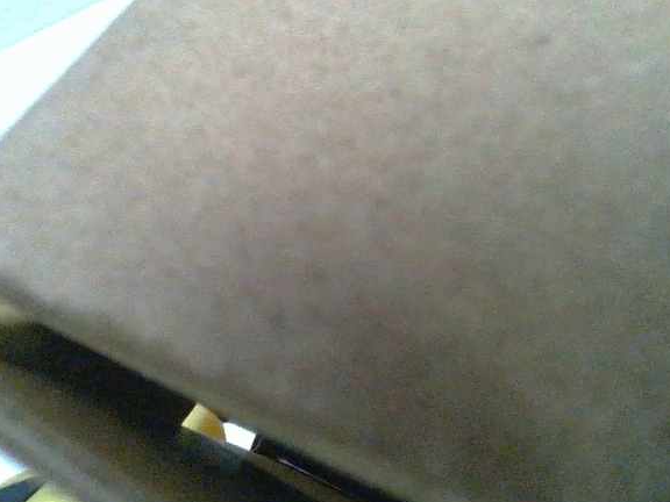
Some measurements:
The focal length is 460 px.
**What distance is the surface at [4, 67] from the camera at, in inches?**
14.4 in.

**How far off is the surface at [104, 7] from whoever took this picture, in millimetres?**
390 mm.

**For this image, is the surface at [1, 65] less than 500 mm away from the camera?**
Yes.

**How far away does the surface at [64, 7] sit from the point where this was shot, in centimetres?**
40.9 cm.

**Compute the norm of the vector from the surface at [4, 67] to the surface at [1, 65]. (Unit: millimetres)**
6 mm.

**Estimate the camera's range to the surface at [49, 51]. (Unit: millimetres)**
367 mm.

